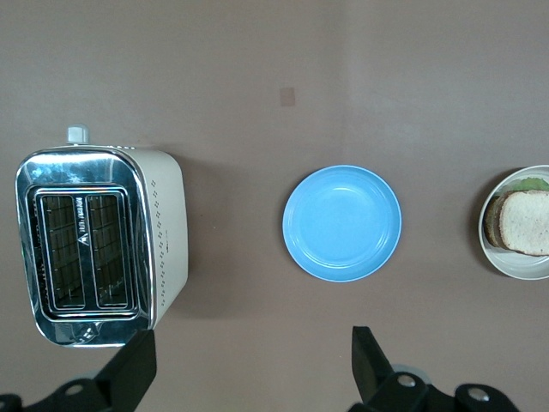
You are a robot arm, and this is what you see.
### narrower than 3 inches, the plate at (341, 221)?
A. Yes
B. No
B

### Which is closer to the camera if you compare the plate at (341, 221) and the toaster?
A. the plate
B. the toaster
B

